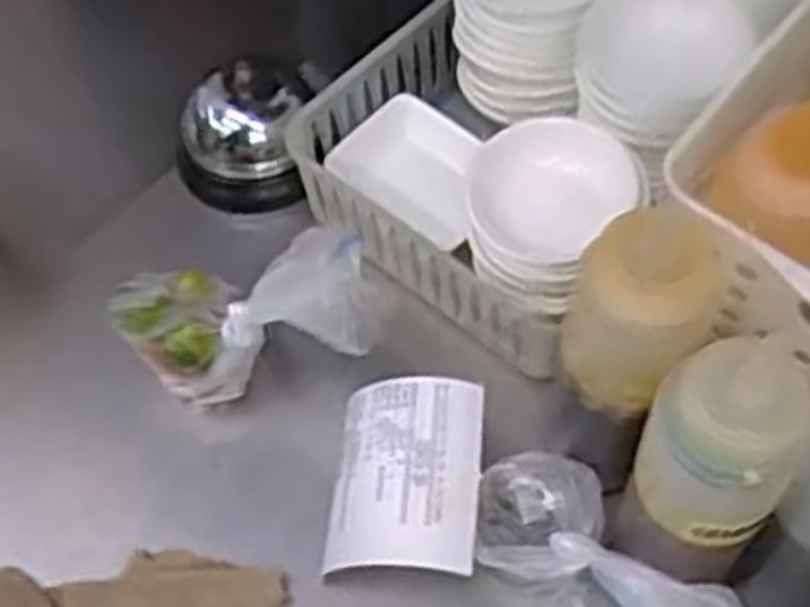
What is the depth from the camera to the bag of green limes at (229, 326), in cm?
49.6
